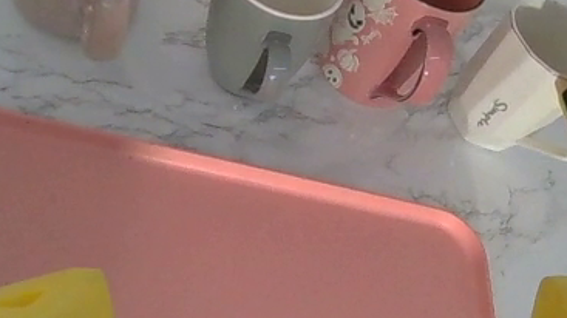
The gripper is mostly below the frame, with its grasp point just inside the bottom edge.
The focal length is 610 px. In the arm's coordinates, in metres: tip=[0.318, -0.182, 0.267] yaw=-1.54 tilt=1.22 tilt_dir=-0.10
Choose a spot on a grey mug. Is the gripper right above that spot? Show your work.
Grey mug: pixel (266, 11)
Spot straight below the gripper: below the picture
Offset right in the picture ≈ 0.016 m
Offset up in the picture ≈ 0.234 m
Picture right, in the arm's axes = (cos(yaw), sin(yaw)) = (cos(-1.54), sin(-1.54)) = (0.031, -1.000)
Picture up, in the arm's axes = (-sin(yaw), cos(yaw)) = (1.000, 0.031)
Move = offset right * picture right + offset up * picture up = 0.016 * (0.031, -1.000) + 0.234 * (1.000, 0.031) = (0.234, -0.009) m
Goal = tip + move = (0.318, -0.182) + (0.234, -0.009) = (0.552, -0.191) m
Length of the move = sqrt(0.234^2 + (-0.009)^2) = 0.234 m
Lined up (within 0.02 m)? 0.234 >= 0.02, so no
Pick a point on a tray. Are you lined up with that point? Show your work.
Tray: pixel (213, 260)
Spot straight below the gripper: below the picture
Offset right in the picture ≈ 0.023 m
Offset up in the picture ≈ 0.122 m
Picture right, in the arm's axes = (cos(yaw), sin(yaw)) = (cos(-1.54), sin(-1.54)) = (0.031, -1.000)
Picture up, in the arm's axes = (-sin(yaw), cos(yaw)) = (1.000, 0.031)
Move = offset right * picture right + offset up * picture up = 0.023 * (0.031, -1.000) + 0.122 * (1.000, 0.031) = (0.123, -0.019) m
Goal = tip + move = (0.318, -0.182) + (0.123, -0.019) = (0.441, -0.201) m
Length of the move = sqrt(0.123^2 + (-0.019)^2) = 0.124 m
Lined up (within 0.02 m)? 0.124 >= 0.02, so no
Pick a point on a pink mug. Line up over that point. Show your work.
Pink mug: pixel (405, 11)
Spot straight below the gripper: below the picture
Offset right in the picture ≈ 0.107 m
Offset up in the picture ≈ 0.267 m
Picture right, in the arm's axes = (cos(yaw), sin(yaw)) = (cos(-1.54), sin(-1.54)) = (0.031, -1.000)
Picture up, in the arm's axes = (-sin(yaw), cos(yaw)) = (1.000, 0.031)
Move = offset right * picture right + offset up * picture up = 0.107 * (0.031, -1.000) + 0.267 * (1.000, 0.031) = (0.270, -0.099) m
Goal = tip + move = (0.318, -0.182) + (0.270, -0.099) = (0.588, -0.281) m
Length of the move = sqrt(0.270^2 + (-0.099)^2) = 0.288 m
Already lined up (within 0.02 m)? 0.288 >= 0.02, so no
